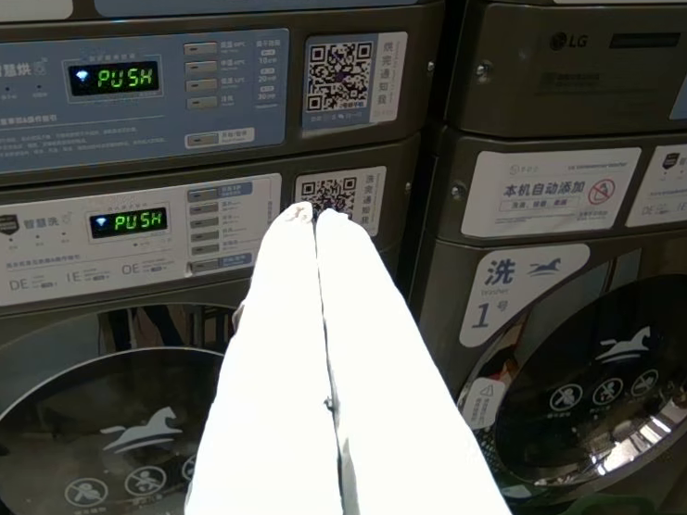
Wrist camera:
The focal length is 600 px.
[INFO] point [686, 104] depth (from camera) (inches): 27.8
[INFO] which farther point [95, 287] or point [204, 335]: point [204, 335]
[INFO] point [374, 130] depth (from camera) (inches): 24.1
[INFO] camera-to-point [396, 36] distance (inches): 22.4
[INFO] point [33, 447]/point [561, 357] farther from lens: point [561, 357]
